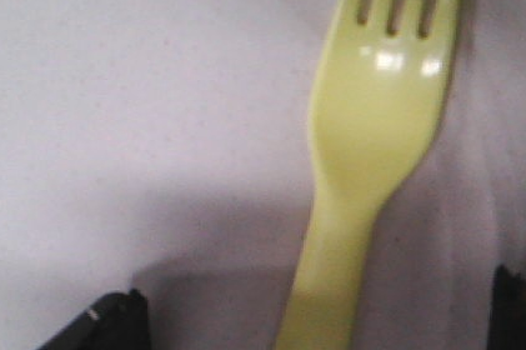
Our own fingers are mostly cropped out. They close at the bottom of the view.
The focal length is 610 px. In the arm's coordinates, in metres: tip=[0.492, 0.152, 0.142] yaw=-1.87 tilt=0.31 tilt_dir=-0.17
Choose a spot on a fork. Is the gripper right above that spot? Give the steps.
Fork: pixel (377, 98)
Spot straight below the gripper: (319, 327)
Offset right in the image ≈ 0.012 m
Offset up in the image ≈ 0.045 m
Image right, in the arm's axes = (cos(yaw), sin(yaw)) = (cos(-1.87), sin(-1.87)) = (-0.295, -0.956)
Image up, in the arm's axes = (-sin(yaw), cos(yaw)) = (0.956, -0.295)
Move = offset right × image right + offset up × image up = 0.012 × (-0.295, -0.956) + 0.045 × (0.956, -0.295) = (0.039, -0.025) m
Target = tip + move = (0.492, 0.152) + (0.039, -0.025) = (0.531, 0.127) m
Distance to move = √(0.039² + (-0.025)²) = 0.046 m
Lined up (within 0.02 m)? 0.046 ≥ 0.02, so no
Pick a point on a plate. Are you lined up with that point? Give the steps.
Plate: pixel (116, 35)
Spot straight below the gripper: (319, 327)
Offset right in the image ≈ -0.039 m
Offset up in the image ≈ 0.059 m
Image right, in the arm's axes = (cos(yaw), sin(yaw)) = (cos(-1.87), sin(-1.87)) = (-0.295, -0.956)
Image up, in the arm's axes = (-sin(yaw), cos(yaw)) = (0.956, -0.295)
Move = offset right × image right + offset up × image up = -0.039 × (-0.295, -0.956) + 0.059 × (0.956, -0.295) = (0.068, 0.020) m
Target = tip + move = (0.492, 0.152) + (0.068, 0.020) = (0.560, 0.172) m
Distance to move = √(0.068² + 0.020²) = 0.071 m
Lined up (within 0.02 m)? 0.071 ≥ 0.02, so no
